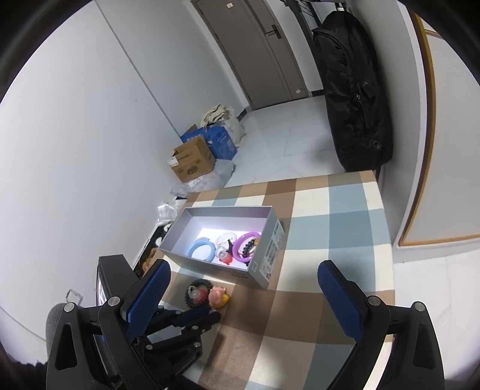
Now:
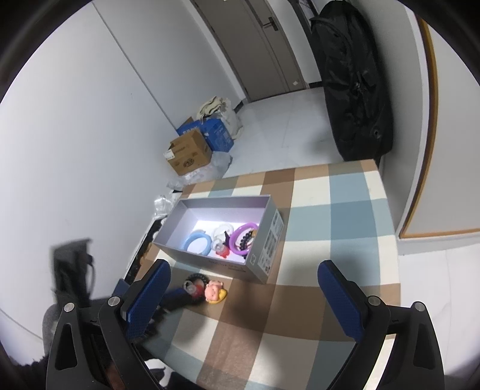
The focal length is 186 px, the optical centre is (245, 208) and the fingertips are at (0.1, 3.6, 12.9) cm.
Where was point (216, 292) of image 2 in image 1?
[219, 297]
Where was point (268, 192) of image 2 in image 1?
[270, 203]
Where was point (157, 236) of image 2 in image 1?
[162, 242]
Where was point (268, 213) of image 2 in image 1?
[269, 223]
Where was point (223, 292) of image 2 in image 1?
[226, 297]
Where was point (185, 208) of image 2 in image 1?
[190, 216]
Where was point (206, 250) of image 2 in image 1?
[210, 257]
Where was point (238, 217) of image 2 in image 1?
[241, 226]
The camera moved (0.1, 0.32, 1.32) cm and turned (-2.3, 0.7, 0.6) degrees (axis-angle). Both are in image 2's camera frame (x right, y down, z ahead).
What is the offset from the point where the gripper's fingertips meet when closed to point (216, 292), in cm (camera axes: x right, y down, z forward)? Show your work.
Same point in image 1: (219, 297)
Lens distortion: small
Without the rotation = (219, 297) rotated by (2.3, -0.7, -0.6) degrees = (218, 288)
Shift in y = 288 − 292 = -4 px, too small to triangulate
Depth ≈ 21.2 cm
Right of the camera ≈ -3.6 cm
Down from the camera ≈ 10.4 cm
From the fingertips = (right, down, depth) − fingertips = (-3.6, 10.4, 21.2) − (0.1, 3.6, 12.9) = (-3.7, 6.8, 8.3) cm
Between the fingers? no
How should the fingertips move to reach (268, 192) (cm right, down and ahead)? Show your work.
Same point in image 1: (270, 203)
Lens distortion: small
Without the rotation = (270, 203) rotated by (2.3, -0.7, -0.6) degrees = (268, 195)
Shift in y = 195 − 192 = 3 px, too small to triangulate
Depth ≈ 31.9 cm
Right of the camera ≈ 4.1 cm
Down from the camera ≈ -2.8 cm
From the fingertips = (right, down, depth) − fingertips = (4.1, -2.8, 31.9) − (0.1, 3.6, 12.9) = (4.0, -6.4, 19.0) cm
Between the fingers? no
